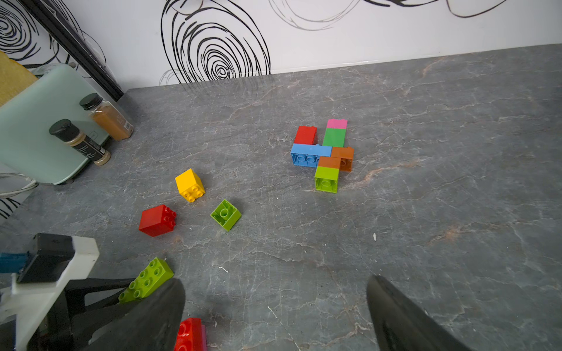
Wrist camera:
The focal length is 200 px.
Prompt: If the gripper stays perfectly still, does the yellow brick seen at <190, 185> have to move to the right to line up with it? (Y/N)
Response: Y.

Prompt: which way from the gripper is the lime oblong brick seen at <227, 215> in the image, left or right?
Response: left

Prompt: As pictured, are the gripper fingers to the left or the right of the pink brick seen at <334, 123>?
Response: left

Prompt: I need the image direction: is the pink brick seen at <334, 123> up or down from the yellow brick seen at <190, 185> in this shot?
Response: up

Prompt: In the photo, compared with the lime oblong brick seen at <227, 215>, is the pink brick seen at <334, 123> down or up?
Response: up

